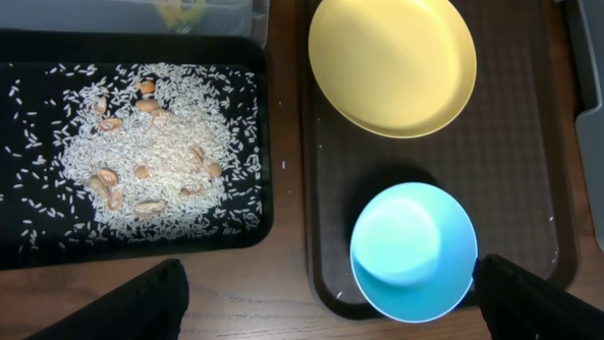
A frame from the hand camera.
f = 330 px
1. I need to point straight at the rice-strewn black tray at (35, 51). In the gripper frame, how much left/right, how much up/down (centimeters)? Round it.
Left: 25 centimeters; up: 3 centimeters.
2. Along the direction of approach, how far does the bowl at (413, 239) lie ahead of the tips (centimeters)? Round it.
About 19 centimeters.
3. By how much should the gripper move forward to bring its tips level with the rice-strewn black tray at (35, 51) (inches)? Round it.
About 9 inches.
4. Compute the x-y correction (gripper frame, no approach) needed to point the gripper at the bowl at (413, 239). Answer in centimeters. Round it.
Right: 8 centimeters; down: 15 centimeters.
